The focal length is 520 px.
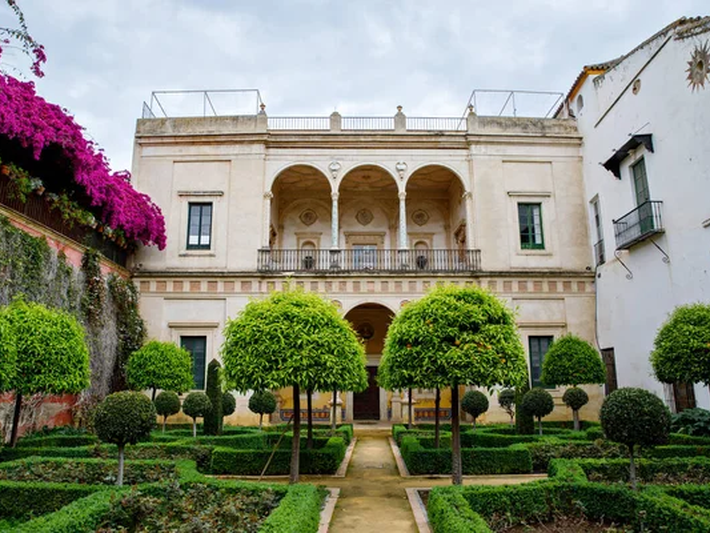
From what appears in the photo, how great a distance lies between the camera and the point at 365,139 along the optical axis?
65.3 ft

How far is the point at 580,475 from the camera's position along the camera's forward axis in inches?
284

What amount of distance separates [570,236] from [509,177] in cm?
318

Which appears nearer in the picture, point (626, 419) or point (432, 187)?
point (626, 419)

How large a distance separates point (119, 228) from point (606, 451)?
1500cm

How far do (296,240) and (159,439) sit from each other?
12.3m

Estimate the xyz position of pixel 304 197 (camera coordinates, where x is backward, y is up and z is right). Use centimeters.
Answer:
(-2278, 304, -224)

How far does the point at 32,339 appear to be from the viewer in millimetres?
9091

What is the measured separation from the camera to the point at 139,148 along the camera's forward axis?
19.7m

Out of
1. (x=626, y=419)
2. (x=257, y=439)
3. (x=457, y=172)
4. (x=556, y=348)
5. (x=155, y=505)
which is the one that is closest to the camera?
(x=155, y=505)

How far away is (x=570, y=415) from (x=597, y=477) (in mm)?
11213

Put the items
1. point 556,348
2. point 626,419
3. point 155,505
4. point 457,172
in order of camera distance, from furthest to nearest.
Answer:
point 457,172 > point 556,348 > point 626,419 > point 155,505

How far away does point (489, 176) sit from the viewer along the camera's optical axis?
779 inches

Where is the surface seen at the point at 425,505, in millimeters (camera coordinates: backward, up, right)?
(-7270, -3360, 992)

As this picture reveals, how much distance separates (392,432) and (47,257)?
1140 cm

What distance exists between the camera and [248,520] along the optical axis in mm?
5551

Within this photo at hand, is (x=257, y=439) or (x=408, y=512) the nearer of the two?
(x=408, y=512)

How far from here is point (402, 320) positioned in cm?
859

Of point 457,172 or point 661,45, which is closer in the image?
point 661,45

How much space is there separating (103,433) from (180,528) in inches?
100

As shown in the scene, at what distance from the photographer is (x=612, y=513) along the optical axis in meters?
6.23

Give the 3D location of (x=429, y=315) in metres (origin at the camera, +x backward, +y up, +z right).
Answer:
(-8.00, -0.75, 1.15)

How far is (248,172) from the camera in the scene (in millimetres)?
19490
